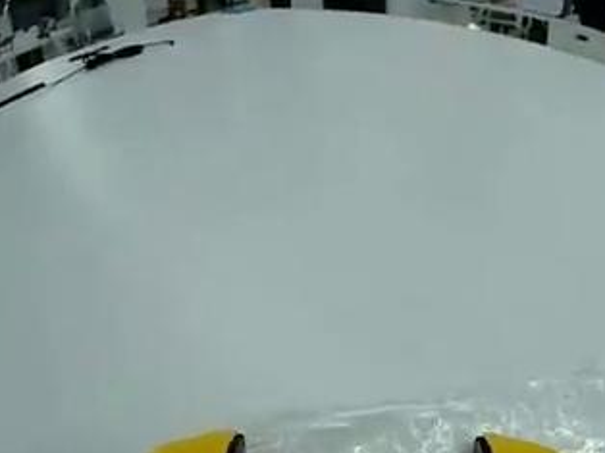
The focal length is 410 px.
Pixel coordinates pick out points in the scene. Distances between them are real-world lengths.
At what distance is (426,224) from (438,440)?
0.428 ft

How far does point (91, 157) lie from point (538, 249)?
0.369 m

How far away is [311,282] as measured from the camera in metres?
0.192

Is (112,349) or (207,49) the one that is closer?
(112,349)

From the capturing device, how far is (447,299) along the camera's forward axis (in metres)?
0.175

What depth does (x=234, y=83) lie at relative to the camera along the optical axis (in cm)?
49.0

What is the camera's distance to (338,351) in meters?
0.158

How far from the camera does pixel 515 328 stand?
0.156 m

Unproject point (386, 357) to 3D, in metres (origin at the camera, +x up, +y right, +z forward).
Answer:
(-0.052, 0.033, 0.153)

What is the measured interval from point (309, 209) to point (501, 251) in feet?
0.376

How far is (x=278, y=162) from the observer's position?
29.6cm

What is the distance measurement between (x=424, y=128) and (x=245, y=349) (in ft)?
0.858

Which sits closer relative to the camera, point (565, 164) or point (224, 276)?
point (224, 276)

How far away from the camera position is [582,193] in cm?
24.3

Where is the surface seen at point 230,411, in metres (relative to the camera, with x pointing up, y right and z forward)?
(-0.068, -0.028, 0.138)

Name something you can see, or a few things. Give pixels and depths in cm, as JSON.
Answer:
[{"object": "white table", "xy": [316, 211], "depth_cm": 24.2}]

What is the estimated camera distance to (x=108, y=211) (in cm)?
26.1

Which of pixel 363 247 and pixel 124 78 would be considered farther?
pixel 124 78
